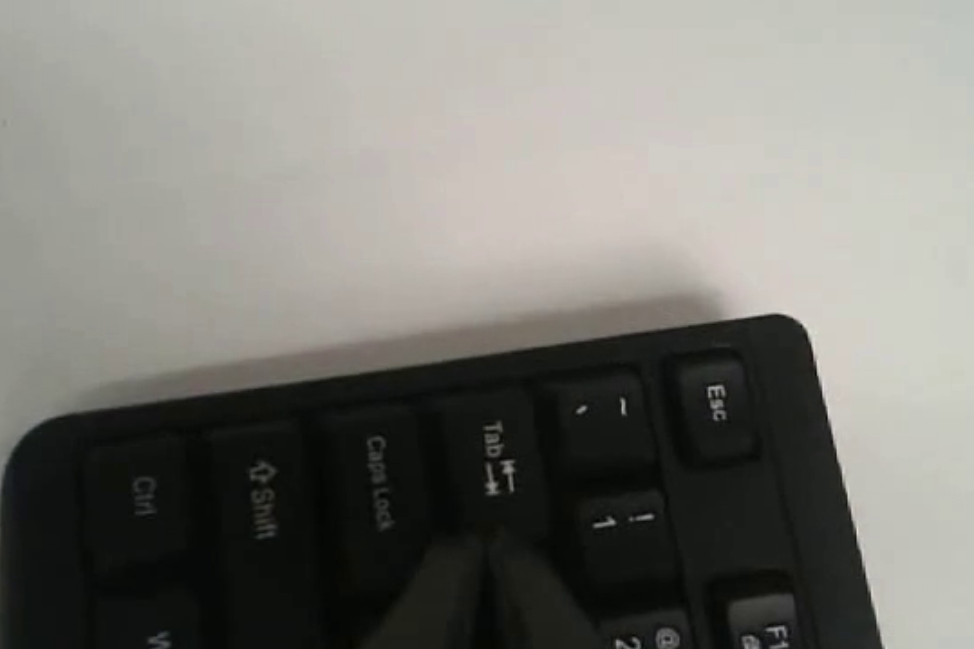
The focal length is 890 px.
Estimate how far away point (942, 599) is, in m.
0.165
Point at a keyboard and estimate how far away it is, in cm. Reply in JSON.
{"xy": [208, 550], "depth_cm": 14.2}
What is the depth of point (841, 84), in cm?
18.2
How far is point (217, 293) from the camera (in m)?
0.166
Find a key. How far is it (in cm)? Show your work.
Location: (136, 479)
Opposite edges: (131, 442), (141, 563)
Size in pixels = sqrt((141 - 131)**2 + (563 - 442)**2) = 121 px
Physical size ~ 1.9 cm
Distance = focal length * physical size / size in pixels = 890 * 1.9 / 121 = 14.0 cm
